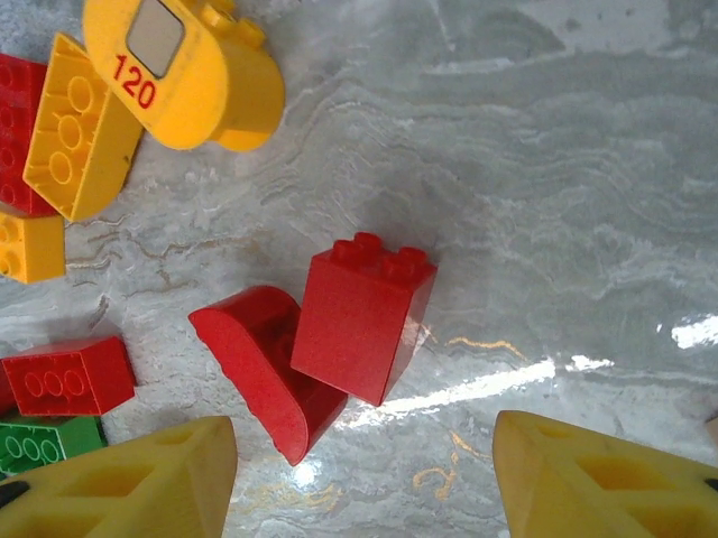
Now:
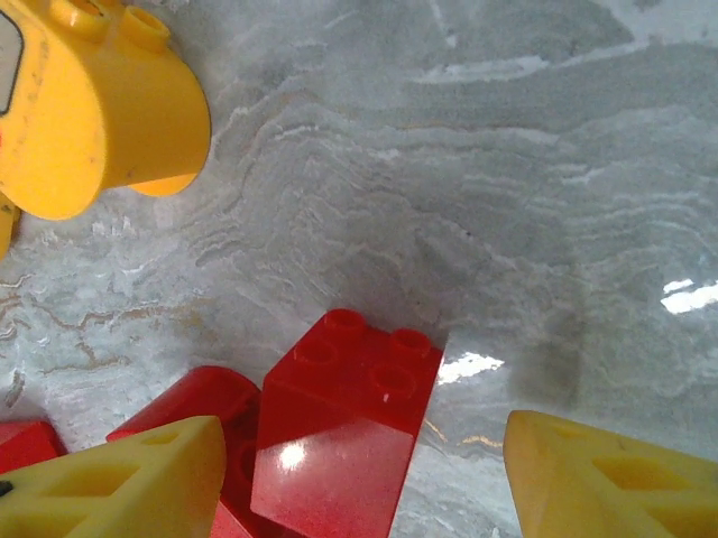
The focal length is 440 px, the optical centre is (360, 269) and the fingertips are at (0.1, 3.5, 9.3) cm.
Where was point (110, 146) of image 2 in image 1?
[229, 99]
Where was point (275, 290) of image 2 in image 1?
[318, 223]
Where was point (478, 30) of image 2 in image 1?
[469, 40]
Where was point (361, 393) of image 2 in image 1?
[376, 272]
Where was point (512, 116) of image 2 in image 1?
[489, 96]
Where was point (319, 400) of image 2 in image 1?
[347, 272]
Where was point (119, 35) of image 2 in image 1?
[237, 34]
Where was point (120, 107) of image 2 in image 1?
[237, 76]
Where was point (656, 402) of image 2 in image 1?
[587, 304]
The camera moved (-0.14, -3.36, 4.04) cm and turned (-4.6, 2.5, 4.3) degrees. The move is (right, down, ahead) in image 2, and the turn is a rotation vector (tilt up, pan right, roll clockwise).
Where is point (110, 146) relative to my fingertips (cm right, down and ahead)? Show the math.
Match in image 1: (229, 99)
Lens distortion: small
With the camera's turn undone = (229, 99) rotated by (4.6, -2.5, -4.3) degrees = (188, 66)
Shift in y = 66 − 146 = -80 px
Pixels from centre = 66 − 269 = -203 px
Depth = (focal length × move down − pixels from centre × move ahead) / shift = (440 × (-3.36) − (-203) × 4.04) / (-80) = (-1478.4 − (-820.12)) / (-80) = -658.28 / (-80) = 8.2 cm
Right of the camera = (x − centre x) × depth / focal length = (110 − 360) × 8.2 / 440 = -4.7 cm
Down from the camera = (y − centre y) × depth / focal length = (146 − 269) × 8.2 / 440 = -2.3 cm
From the fingertips = (right, down, depth) − fingertips = (-4.7, -2.3, 8.2) − (0.1, 3.5, 9.3) = (-4.8, -5.8, -1.1) cm
Would the fingertips close on that exact spot? no
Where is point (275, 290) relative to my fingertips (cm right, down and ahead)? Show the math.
Match in image 1: (318, 223)
Lens distortion: small
With the camera's turn undone = (318, 223) rotated by (4.6, -2.5, -4.3) degrees = (293, 191)
Shift in y = 191 − 290 = -99 px
Pixels from centre = 191 − 269 = -78 px
Depth = (focal length × move down − pixels from centre × move ahead) / shift = (440 × (-3.36) − (-78) × 4.04) / (-99) = (-1478.4 − (-315.12)) / (-99) = -1163.28 / (-99) = 11.8 cm
Right of the camera = (x − centre x) × depth / focal length = (275 − 360) × 11.8 / 440 = -2.3 cm
Down from the camera = (y − centre y) × depth / focal length = (290 − 269) × 11.8 / 440 = 0.6 cm
From the fingertips = (right, down, depth) − fingertips = (-2.3, 0.6, 11.8) − (0.1, 3.5, 9.3) = (-2.4, -2.9, 2.5) cm
Would the fingertips close on that exact spot? no
